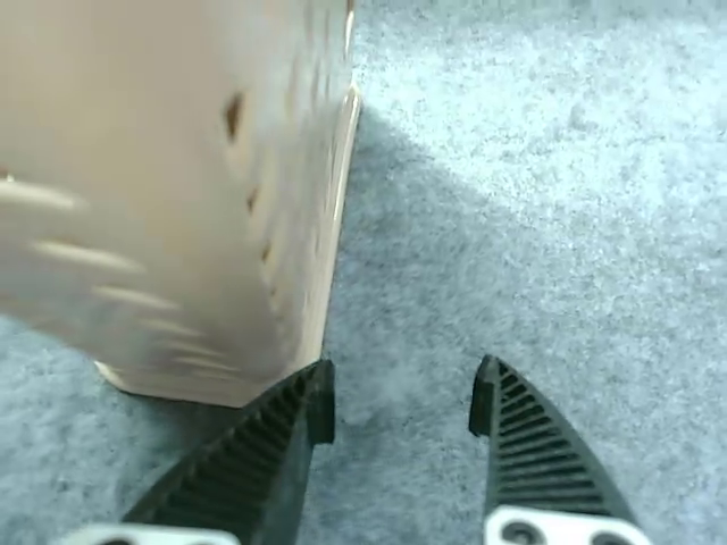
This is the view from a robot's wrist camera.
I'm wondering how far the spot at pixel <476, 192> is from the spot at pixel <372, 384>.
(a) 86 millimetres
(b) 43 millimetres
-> a
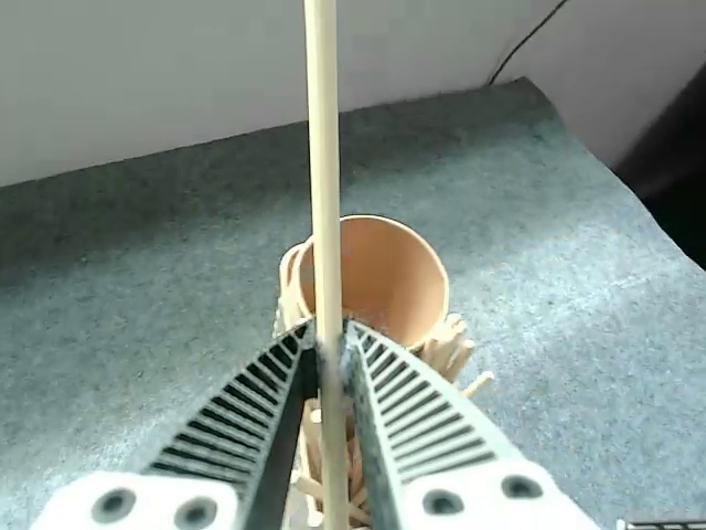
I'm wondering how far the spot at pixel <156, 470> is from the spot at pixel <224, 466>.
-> 11 millimetres
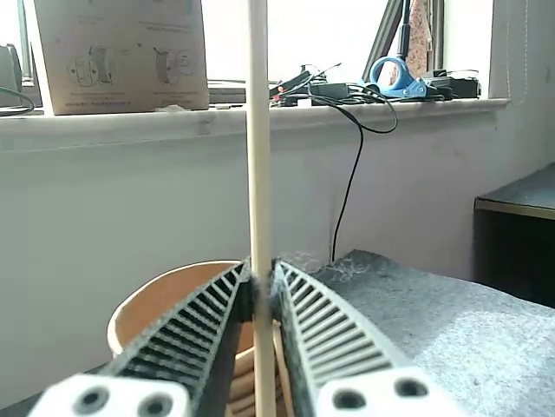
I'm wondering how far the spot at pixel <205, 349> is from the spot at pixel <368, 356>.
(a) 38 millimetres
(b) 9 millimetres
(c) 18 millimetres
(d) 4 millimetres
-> a
